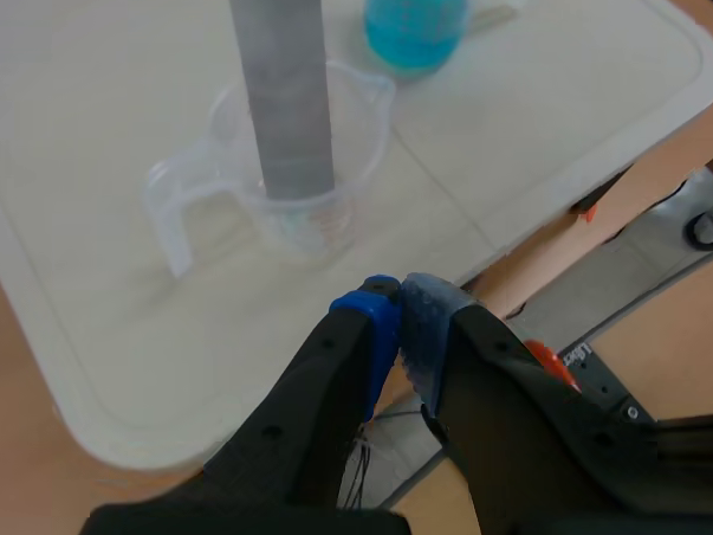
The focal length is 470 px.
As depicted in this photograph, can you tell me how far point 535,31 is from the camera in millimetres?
371

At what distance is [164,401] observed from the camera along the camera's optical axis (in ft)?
0.852

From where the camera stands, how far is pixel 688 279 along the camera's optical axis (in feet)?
1.725

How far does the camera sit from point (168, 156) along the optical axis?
31.7cm

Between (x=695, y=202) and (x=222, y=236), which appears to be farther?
(x=695, y=202)

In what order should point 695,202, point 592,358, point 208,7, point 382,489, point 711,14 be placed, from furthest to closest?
1. point 695,202
2. point 382,489
3. point 711,14
4. point 592,358
5. point 208,7

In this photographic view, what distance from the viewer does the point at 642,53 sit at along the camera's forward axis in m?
0.365

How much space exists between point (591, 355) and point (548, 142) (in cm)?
26.0

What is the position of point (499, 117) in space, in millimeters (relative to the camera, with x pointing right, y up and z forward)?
(104, 108, 338)

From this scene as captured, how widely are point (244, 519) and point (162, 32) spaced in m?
0.398

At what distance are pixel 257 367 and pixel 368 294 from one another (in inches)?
6.89

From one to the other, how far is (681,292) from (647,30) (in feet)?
0.969

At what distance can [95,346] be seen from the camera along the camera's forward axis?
0.868 ft

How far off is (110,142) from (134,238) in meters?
0.078

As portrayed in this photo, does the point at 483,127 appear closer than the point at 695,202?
Yes

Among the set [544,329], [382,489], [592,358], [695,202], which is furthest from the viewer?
[695,202]

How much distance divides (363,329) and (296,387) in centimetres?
2.5

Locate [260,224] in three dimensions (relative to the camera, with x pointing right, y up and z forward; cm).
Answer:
(-6.2, 2.8, 30.3)

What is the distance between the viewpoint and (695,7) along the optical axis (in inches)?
27.84

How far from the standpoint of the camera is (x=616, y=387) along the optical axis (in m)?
0.469

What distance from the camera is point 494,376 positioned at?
84 millimetres

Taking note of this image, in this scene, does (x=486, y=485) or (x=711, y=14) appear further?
(x=711, y=14)

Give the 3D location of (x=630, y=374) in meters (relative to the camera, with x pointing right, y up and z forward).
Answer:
(0.289, -0.113, 0.481)
